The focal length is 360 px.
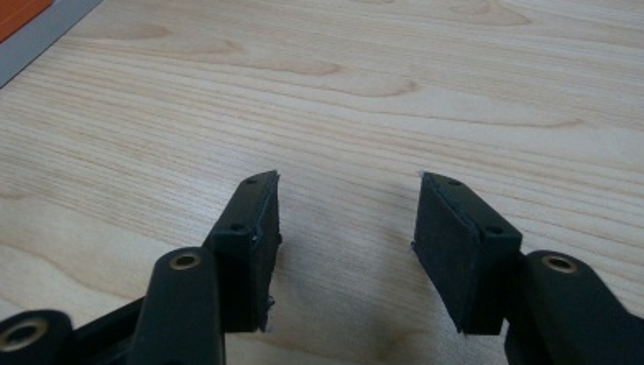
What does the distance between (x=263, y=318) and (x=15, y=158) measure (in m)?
0.11

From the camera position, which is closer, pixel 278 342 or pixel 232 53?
pixel 278 342

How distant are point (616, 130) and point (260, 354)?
0.15m

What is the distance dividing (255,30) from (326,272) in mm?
121

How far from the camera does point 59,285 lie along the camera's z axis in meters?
0.10

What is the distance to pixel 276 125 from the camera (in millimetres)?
137

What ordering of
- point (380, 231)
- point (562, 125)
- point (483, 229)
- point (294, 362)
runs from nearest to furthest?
1. point (483, 229)
2. point (294, 362)
3. point (380, 231)
4. point (562, 125)

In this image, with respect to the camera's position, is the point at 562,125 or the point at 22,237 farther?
the point at 562,125

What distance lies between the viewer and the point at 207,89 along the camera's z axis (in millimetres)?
147

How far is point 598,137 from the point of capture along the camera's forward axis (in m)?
0.14

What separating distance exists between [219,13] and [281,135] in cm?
8.4

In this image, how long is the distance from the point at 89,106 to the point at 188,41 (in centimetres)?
5.2

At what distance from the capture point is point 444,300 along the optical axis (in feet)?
0.27

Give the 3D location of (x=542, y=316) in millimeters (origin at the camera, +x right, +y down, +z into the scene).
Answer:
(36, 22, 58)

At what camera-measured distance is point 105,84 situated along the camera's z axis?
147mm

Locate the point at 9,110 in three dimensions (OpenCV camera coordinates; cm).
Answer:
(-12.5, -2.9, 13.8)

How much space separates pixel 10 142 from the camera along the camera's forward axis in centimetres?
13.0

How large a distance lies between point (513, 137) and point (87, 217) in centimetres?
15.4

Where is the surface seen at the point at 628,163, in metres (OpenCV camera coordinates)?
(0.111, -0.007, 0.131)

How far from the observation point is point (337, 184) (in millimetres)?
124

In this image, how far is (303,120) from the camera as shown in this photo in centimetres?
13.9

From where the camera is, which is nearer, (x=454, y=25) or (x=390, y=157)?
(x=390, y=157)

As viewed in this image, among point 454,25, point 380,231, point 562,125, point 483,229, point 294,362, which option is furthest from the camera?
point 454,25
